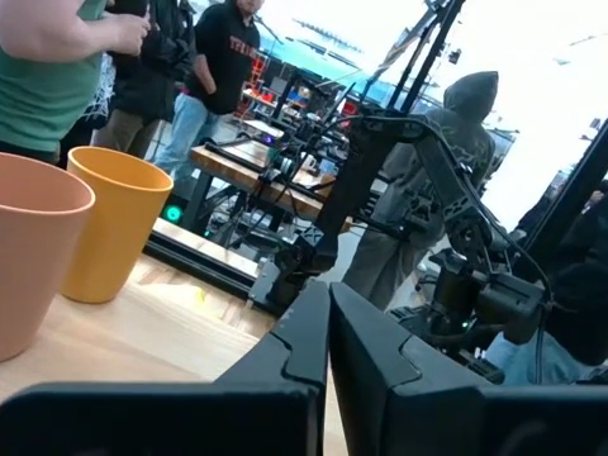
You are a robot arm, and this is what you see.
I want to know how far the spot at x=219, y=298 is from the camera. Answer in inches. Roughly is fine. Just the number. 30
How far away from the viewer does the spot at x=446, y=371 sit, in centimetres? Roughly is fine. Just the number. 6
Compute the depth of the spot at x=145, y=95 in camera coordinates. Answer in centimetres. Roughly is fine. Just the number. 207
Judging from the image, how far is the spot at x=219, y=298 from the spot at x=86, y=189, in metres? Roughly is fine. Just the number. 0.51
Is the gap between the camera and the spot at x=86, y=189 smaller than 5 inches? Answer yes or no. No
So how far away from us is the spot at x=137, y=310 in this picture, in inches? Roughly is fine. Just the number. 15
